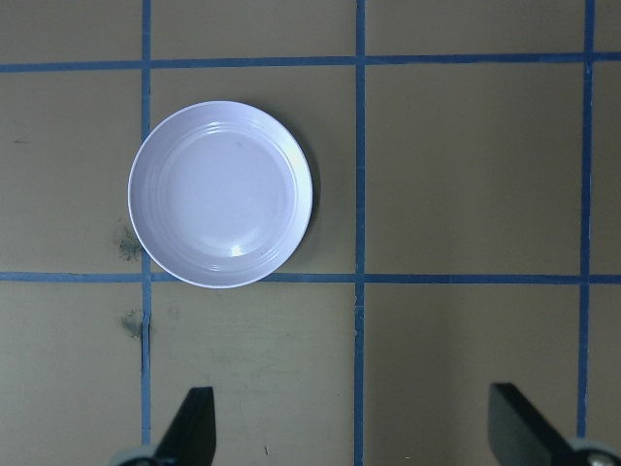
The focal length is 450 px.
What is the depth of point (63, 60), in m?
0.504
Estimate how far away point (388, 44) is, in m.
0.484
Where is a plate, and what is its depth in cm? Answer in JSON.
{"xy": [220, 186], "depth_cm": 49.2}
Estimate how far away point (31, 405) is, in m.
0.510
